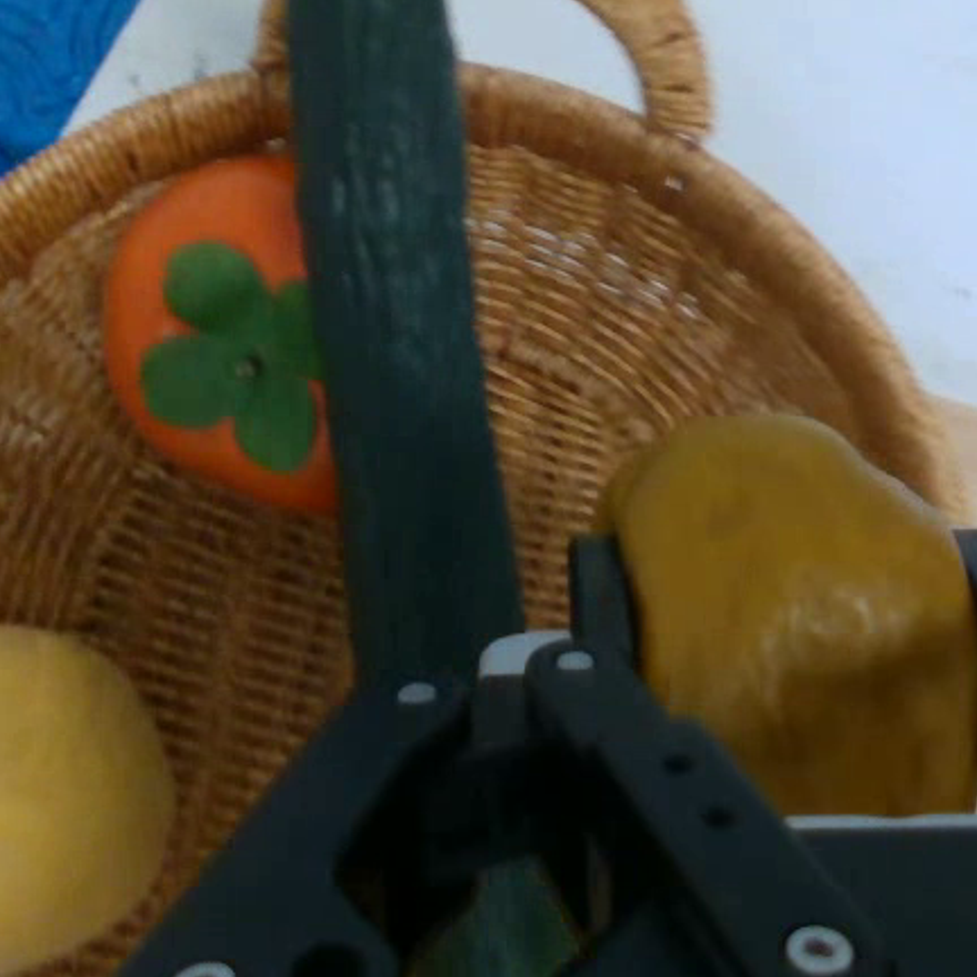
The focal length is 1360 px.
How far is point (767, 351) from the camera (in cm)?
35.2
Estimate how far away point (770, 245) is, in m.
0.341
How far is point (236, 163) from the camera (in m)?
0.316
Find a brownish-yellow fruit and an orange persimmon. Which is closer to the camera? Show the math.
Brownish-yellow fruit: at (813, 614), depth ≈ 16.2 cm
Orange persimmon: at (209, 351), depth ≈ 30.8 cm
Comparison: 16.2 < 30.8
Answer: brownish-yellow fruit
